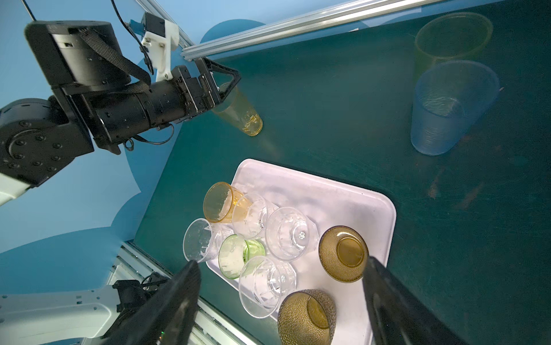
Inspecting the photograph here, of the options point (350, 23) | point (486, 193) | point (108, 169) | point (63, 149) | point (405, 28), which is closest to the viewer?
point (63, 149)

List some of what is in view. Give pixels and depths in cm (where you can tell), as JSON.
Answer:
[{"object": "pale lilac tray", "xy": [343, 191], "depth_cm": 40.1}, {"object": "taller yellow glass", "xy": [238, 113]}]

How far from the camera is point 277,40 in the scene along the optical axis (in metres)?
0.655

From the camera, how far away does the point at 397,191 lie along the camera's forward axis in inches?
14.19

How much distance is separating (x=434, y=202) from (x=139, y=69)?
18.82 inches

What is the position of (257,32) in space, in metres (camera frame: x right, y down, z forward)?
(-0.060, -0.364, 0.596)

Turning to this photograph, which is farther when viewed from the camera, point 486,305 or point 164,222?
point 164,222

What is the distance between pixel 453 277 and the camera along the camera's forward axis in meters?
0.289

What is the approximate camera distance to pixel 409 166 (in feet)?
1.197

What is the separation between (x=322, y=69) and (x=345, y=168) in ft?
0.925

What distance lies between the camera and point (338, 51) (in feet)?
1.771

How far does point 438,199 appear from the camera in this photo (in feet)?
1.078

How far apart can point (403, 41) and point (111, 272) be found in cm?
108.9

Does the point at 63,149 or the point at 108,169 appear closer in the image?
the point at 63,149

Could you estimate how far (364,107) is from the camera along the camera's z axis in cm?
44.7

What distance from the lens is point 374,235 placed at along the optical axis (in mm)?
351

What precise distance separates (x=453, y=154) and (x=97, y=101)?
53.1cm

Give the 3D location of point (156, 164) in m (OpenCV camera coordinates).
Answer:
(-0.451, 0.018, 0.722)
